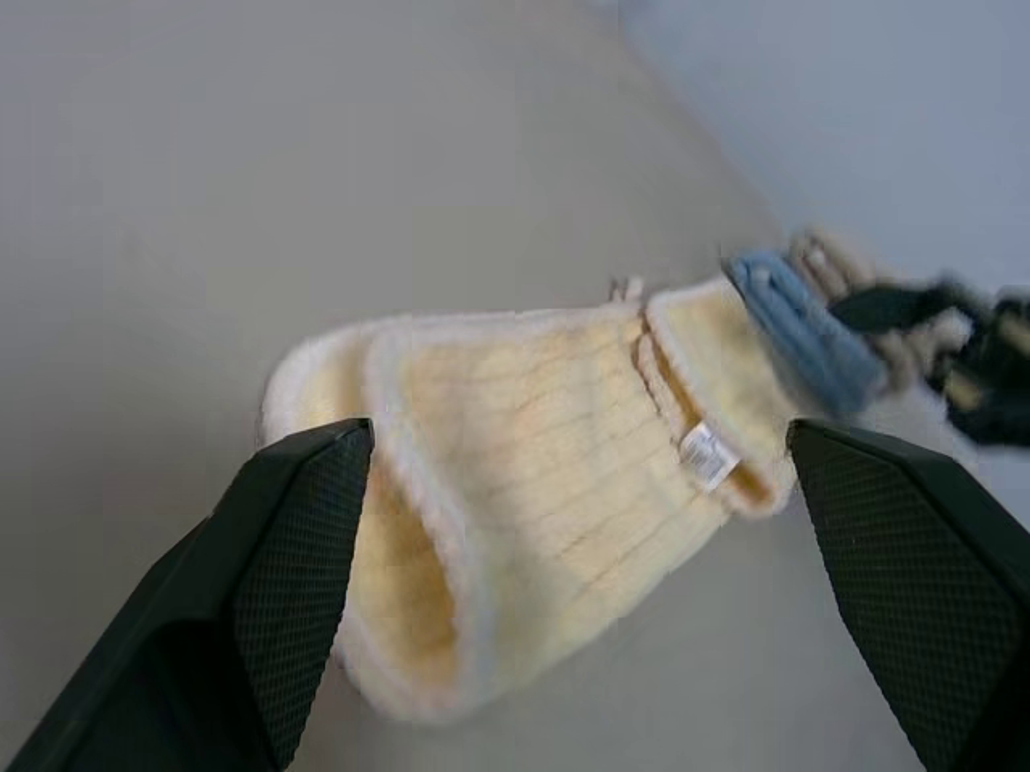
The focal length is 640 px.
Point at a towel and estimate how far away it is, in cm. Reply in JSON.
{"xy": [531, 481], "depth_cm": 21.2}
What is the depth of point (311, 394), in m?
0.178
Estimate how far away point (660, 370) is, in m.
0.305
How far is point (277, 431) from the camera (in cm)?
16.7
